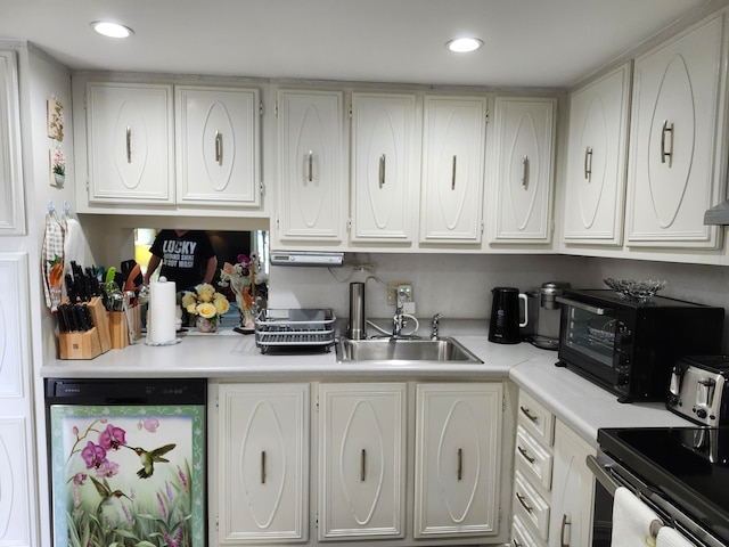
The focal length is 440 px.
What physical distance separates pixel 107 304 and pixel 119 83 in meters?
1.06

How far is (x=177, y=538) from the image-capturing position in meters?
1.93

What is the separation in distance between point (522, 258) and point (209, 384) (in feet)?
6.08

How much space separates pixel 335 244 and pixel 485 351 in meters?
0.95

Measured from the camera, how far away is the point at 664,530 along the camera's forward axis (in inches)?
38.2

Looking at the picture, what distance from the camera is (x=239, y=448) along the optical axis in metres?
1.93

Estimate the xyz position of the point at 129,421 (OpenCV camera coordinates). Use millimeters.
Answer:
(-1011, 634, 1874)

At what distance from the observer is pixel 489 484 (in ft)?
6.68

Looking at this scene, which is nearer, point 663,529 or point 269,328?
point 663,529

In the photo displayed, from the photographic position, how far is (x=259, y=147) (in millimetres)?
2178

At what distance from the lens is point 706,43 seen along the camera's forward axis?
140cm

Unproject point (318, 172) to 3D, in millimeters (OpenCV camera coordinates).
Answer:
(-232, -507, 2195)

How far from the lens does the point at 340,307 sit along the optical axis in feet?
8.32

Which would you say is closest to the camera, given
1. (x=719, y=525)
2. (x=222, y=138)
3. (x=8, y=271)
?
(x=719, y=525)

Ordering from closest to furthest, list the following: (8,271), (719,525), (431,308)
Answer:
(719,525)
(8,271)
(431,308)

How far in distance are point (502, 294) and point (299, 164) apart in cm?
129

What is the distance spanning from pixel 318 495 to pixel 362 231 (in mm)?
1266

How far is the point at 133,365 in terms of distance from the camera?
6.16 ft

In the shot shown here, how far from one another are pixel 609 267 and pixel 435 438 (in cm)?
134

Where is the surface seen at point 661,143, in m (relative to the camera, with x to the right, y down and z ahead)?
(1.08, -0.48, 1.59)

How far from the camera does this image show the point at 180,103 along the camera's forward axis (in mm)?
2123

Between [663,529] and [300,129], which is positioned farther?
[300,129]
